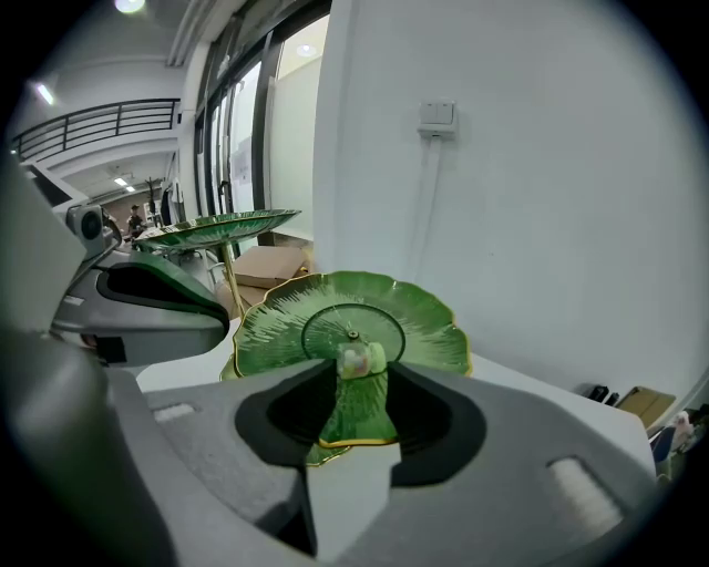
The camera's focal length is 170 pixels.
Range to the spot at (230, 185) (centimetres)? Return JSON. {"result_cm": 142.1}
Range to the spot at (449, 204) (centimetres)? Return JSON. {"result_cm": 34.3}
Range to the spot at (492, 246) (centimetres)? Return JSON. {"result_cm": 32.0}
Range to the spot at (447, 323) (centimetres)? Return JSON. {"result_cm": 15.0}
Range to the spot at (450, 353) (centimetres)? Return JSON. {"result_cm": 11.9}
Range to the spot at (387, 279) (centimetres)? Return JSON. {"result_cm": 23.2}
